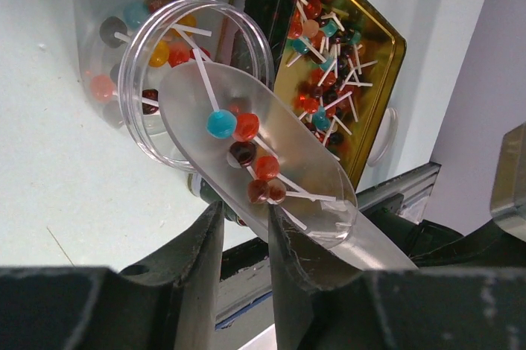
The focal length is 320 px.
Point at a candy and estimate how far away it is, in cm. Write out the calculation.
Pixel: (252, 153)
Edges: (243, 141), (243, 167)
Apparent size = 167 - 141 = 26 px
True size ≈ 1.2 cm
Depth = focal length · true size / apparent size = 320 · 1.2 / 26 = 14.8 cm
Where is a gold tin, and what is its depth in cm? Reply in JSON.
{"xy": [376, 82], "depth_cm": 31.6}
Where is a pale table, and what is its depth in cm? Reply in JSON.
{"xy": [5, 142], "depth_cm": 15.6}
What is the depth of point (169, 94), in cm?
14.9
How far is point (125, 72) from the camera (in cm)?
15.4
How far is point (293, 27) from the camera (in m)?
0.242
